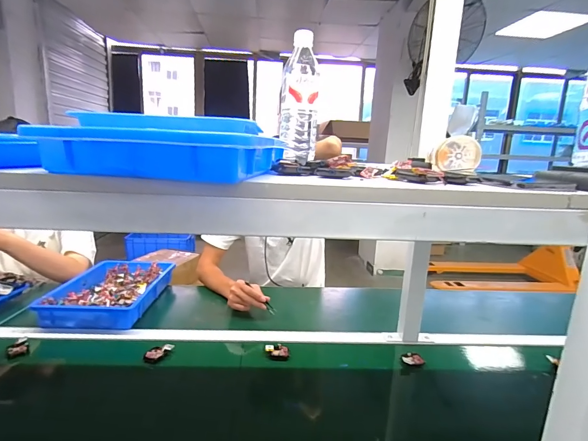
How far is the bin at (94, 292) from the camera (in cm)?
98.8
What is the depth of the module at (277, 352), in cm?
76.7
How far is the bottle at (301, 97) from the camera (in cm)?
55.7
